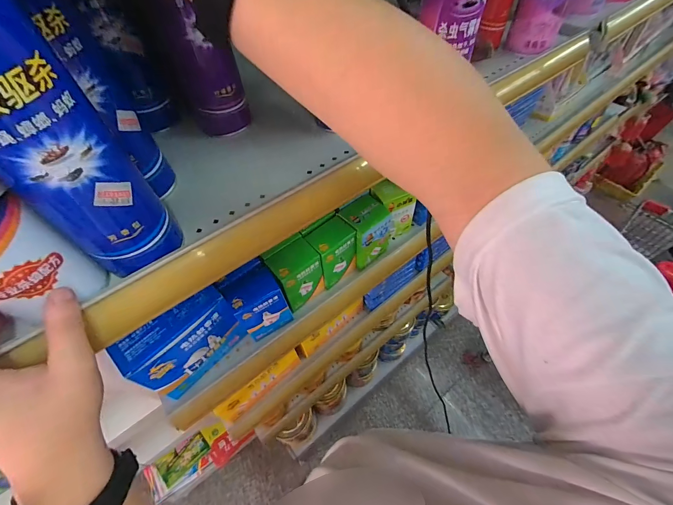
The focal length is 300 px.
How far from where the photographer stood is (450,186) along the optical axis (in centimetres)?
20.6

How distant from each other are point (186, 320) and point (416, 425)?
138.9 centimetres

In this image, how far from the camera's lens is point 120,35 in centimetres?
31.2

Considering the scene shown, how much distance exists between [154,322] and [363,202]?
0.332 meters

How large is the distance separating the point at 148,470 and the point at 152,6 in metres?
1.469

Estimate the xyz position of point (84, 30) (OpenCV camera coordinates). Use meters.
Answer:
(-0.239, -0.211, 0.289)

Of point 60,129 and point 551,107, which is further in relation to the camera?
point 551,107

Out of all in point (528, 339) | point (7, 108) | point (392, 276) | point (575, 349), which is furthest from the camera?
point (392, 276)

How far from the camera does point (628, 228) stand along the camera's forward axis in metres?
1.444

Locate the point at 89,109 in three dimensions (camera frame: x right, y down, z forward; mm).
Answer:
(-151, -87, 186)

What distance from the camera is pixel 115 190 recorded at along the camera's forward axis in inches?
7.90

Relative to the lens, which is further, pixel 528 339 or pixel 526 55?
pixel 526 55

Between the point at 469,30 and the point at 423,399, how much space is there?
4.845 feet

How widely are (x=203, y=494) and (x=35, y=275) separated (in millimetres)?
1504

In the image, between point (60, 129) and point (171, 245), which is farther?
point (171, 245)

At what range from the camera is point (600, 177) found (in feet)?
7.299

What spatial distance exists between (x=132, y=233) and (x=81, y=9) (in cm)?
23.4

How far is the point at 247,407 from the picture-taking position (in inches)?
24.04

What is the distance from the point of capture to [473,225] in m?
0.202

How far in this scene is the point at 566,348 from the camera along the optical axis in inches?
6.89

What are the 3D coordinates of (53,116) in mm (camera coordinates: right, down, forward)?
(-149, -72, 160)

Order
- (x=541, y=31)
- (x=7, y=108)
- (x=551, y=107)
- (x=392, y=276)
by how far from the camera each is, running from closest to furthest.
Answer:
1. (x=7, y=108)
2. (x=541, y=31)
3. (x=392, y=276)
4. (x=551, y=107)

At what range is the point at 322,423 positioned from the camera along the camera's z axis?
47.50 inches
